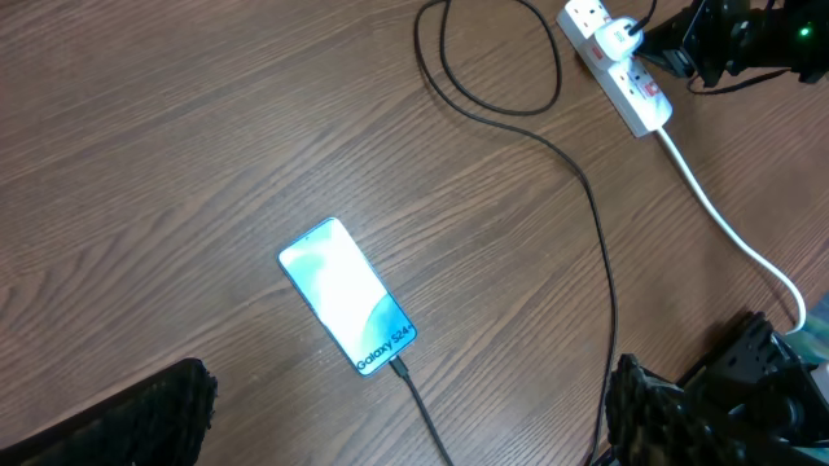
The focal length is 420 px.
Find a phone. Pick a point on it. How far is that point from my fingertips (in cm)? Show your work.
Where the fingertips would meet: pixel (411, 382), depth ≈ 9.5 cm
Phone: pixel (324, 263), depth ≈ 44.3 cm
Ahead = object depth − fingertip depth = 44.3 − 9.5 = 34.8 cm
Right of the fingertips ≈ -9.5 cm
Down from the fingertips ≈ -0.3 cm
Distance = √(ahead² + right² + down²) = √(34.8² + (-9.5)² + (-0.3)²) = 36.1 cm
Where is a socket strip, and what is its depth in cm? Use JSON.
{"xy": [628, 84], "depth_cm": 55.9}
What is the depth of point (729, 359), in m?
0.529
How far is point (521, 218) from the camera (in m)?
0.516
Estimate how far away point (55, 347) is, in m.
0.379
